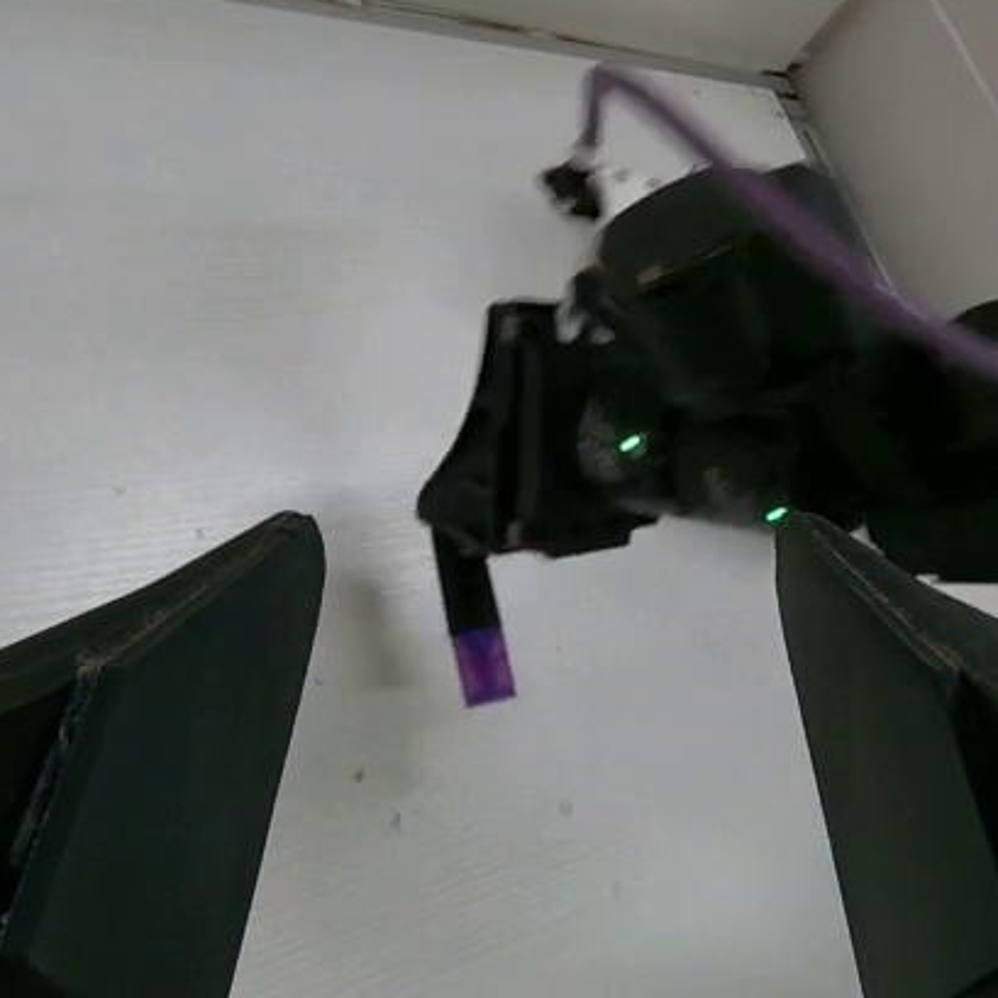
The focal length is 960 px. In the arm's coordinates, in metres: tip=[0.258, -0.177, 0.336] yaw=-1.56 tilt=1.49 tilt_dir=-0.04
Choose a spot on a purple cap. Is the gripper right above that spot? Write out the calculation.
Purple cap: pixel (481, 650)
Going straight down, the gripper lands at: (177, 852)
Offset right in the picture ≈ 0.099 m
Offset up in the picture ≈ 0.080 m
Picture right, in the arm's axes = (cos(yaw), sin(yaw)) = (cos(-1.56), sin(-1.56)) = (0.011, -1.000)
Picture up, in the arm's axes = (-sin(yaw), cos(yaw)) = (1.000, 0.011)
Move = offset right × picture right + offset up × picture up = 0.099 × (0.011, -1.000) + 0.080 × (1.000, 0.011) = (0.081, -0.098) m
Goal = tip + move = (0.258, -0.177) + (0.081, -0.098) = (0.339, -0.275) m
Distance to move = √(0.081² + (-0.098)²) = 0.127 m
Lined up (within 0.02 m)? 0.127 ≥ 0.02, so no
